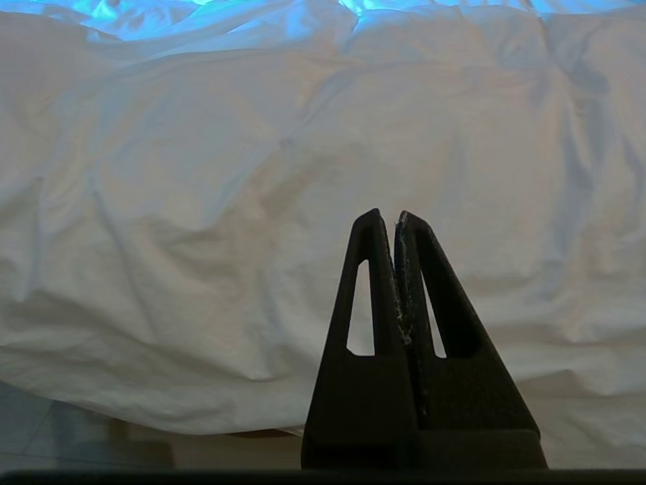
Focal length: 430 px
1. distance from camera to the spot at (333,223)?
Roughly 410 mm.
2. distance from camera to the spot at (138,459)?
Roughly 865 mm.
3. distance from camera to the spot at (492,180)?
Roughly 396 mm.
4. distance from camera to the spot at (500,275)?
Roughly 372 mm.
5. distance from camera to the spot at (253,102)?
Roughly 495 mm.
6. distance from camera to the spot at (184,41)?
Roughly 640 mm.
